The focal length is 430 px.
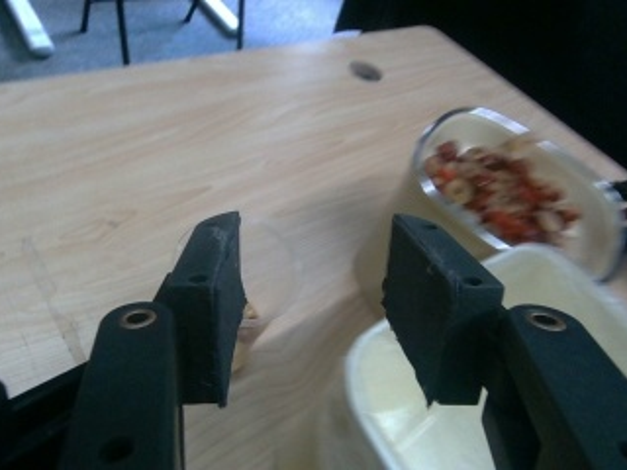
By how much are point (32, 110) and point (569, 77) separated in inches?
56.92

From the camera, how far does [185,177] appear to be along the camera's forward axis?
1.251ft

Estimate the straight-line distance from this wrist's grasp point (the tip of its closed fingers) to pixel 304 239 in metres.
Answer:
0.267

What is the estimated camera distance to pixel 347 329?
0.338 metres

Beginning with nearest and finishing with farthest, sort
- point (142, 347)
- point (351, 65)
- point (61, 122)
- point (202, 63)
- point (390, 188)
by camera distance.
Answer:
point (142, 347), point (61, 122), point (390, 188), point (202, 63), point (351, 65)

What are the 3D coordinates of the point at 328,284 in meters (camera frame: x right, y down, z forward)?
(0.011, 0.042, 0.358)

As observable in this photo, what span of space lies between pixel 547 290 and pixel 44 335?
303 millimetres

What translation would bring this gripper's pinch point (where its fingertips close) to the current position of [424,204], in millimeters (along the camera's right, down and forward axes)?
(72, -27, 169)

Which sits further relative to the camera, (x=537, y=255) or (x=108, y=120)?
(x=108, y=120)

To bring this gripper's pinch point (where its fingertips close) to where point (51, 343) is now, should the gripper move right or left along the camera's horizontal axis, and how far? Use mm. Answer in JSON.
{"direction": "left", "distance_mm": 168}

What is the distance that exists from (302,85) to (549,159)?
1.004 feet

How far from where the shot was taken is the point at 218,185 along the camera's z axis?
388mm

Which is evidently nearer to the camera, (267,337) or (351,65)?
(267,337)

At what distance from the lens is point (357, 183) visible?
1.480ft

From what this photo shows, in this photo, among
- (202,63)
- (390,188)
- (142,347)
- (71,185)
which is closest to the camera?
(142,347)

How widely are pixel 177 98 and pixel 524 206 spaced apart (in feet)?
1.134

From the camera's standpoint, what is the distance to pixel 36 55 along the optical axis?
1.301 meters

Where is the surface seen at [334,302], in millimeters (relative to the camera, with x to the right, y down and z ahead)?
(16, 55, 350)

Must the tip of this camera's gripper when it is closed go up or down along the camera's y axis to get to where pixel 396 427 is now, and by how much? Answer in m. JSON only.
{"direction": "down", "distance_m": 0.124}

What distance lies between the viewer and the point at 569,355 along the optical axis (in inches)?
2.54

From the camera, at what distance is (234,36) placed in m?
1.709

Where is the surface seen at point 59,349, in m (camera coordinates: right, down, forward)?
(-0.164, 0.074, 0.260)

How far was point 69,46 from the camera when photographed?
4.529 feet

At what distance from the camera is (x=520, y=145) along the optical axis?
1.099ft

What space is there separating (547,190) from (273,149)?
0.819 feet

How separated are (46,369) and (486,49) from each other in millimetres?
1606

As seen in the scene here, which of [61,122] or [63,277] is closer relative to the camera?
[63,277]
